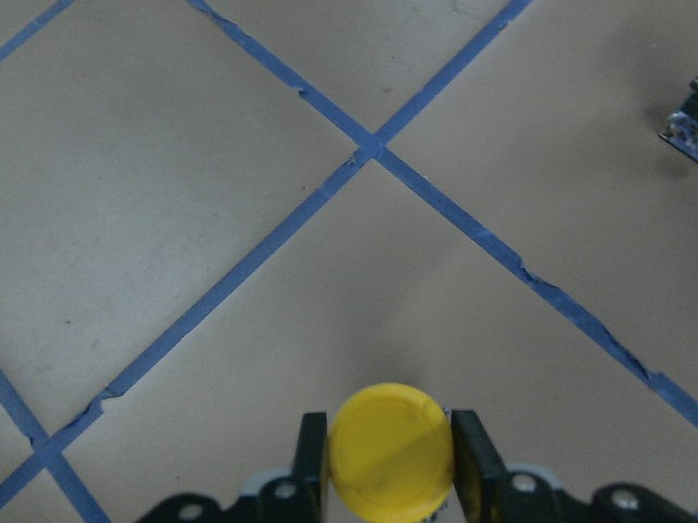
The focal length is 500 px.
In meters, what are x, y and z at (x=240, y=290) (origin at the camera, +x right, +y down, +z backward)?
(-0.063, 0.018, -0.276)

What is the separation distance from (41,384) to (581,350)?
284 mm

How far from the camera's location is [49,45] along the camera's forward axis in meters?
0.34

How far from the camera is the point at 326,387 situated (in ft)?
0.84

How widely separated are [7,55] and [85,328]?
21.0cm

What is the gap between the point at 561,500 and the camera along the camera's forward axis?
113 millimetres

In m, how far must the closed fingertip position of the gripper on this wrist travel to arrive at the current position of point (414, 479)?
0.02

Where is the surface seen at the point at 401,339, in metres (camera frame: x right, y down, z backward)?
(0.024, 0.042, -0.259)

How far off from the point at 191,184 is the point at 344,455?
0.673ft

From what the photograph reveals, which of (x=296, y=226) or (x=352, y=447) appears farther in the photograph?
(x=296, y=226)

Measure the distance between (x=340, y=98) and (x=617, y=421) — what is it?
0.23 m

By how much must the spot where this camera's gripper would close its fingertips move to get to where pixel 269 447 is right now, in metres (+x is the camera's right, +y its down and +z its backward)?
(-0.053, 0.034, -0.091)

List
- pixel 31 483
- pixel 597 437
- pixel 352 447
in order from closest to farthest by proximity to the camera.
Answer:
pixel 352 447
pixel 597 437
pixel 31 483

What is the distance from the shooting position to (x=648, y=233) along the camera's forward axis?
0.26 metres

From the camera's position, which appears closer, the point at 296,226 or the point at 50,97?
the point at 296,226

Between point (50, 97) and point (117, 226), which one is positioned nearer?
point (117, 226)

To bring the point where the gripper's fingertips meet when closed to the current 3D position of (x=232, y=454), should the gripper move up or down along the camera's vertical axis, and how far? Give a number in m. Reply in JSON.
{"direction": "down", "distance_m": 0.038}

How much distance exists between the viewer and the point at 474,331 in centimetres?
25.7

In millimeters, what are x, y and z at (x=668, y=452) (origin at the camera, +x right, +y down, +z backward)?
(144, 90, -231)

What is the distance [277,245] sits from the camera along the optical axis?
0.924 ft

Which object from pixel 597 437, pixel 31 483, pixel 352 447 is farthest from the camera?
pixel 31 483

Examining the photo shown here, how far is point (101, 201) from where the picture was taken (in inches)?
11.89

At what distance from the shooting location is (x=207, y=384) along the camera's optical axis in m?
0.26

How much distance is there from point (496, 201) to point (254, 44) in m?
0.18

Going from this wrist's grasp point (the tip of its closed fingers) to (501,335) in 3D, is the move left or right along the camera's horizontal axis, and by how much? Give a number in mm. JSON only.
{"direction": "right", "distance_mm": 63}

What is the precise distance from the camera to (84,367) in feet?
0.90

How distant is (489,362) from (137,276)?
0.20 metres
